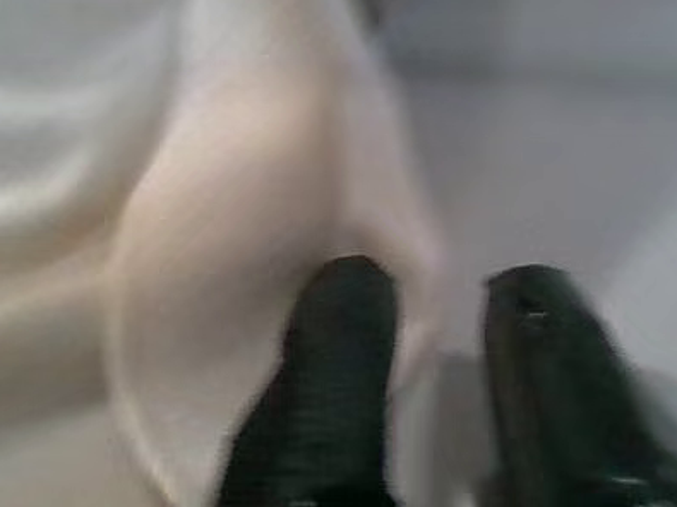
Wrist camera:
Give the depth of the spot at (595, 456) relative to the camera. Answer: The scene depth at the spot at (595, 456) is 6.1 cm.
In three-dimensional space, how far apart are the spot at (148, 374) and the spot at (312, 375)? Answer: A straight line from the spot at (148, 374) to the spot at (312, 375) would be 3.5 cm long.
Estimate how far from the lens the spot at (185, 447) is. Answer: The spot at (185, 447) has a depth from the camera of 9.4 cm.
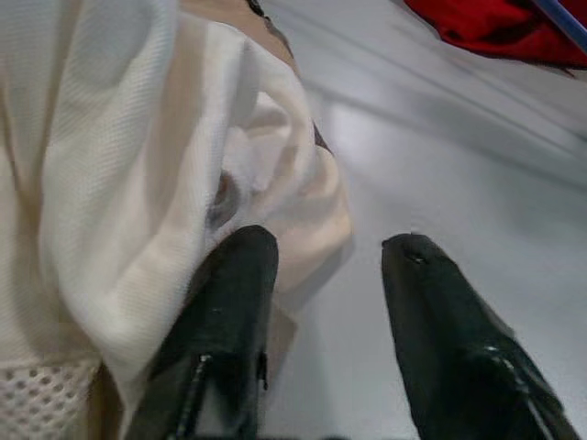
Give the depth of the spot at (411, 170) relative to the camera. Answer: The scene depth at the spot at (411, 170) is 20.9 cm.
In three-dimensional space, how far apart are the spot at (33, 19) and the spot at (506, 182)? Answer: A straight line from the spot at (33, 19) to the spot at (506, 182) would be 23.1 cm long.
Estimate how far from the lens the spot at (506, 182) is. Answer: The spot at (506, 182) has a depth from the camera of 21.9 cm.
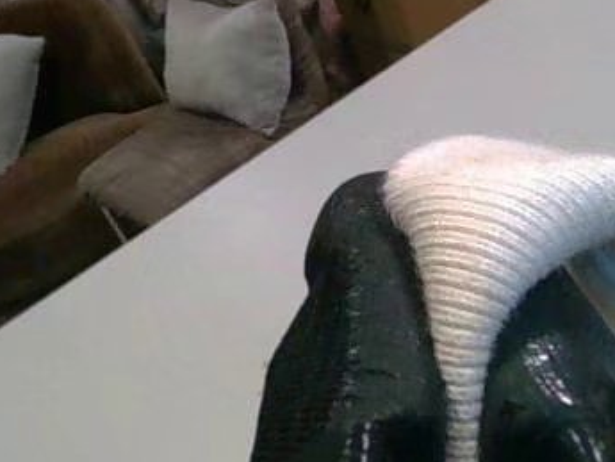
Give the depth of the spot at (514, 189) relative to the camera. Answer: The scene depth at the spot at (514, 189) is 6.7 cm.
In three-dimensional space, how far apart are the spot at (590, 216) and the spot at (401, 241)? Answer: A straight line from the spot at (590, 216) to the spot at (401, 241) would be 1.8 cm long.
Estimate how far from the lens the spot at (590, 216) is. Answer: The spot at (590, 216) has a depth from the camera of 6.7 cm.
